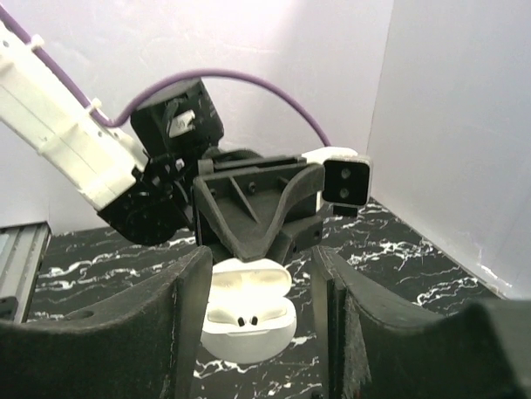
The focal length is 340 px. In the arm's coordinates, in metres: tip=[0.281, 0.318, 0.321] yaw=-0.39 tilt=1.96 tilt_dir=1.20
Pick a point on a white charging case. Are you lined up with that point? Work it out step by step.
White charging case: at (248, 327)
Spot straight below the gripper: (258, 307)
Offset right in the image ≈ -0.004 m
Offset up in the image ≈ -0.006 m
Image right, in the arm's axes = (cos(yaw), sin(yaw)) = (cos(-0.39), sin(-0.39)) = (0.925, -0.380)
Image up, in the arm's axes = (-sin(yaw), cos(yaw)) = (0.380, 0.925)
Move = offset right × image right + offset up × image up = -0.004 × (0.925, -0.380) + (-0.006) × (0.380, 0.925) = (-0.006, -0.004) m
Target = tip + move = (0.281, 0.318) + (-0.006, -0.004) = (0.275, 0.314) m
Length of the move = √((-0.006)² + (-0.004)²) = 0.007 m
Lined up (within 0.02 m)? 0.007 < 0.02, so yes
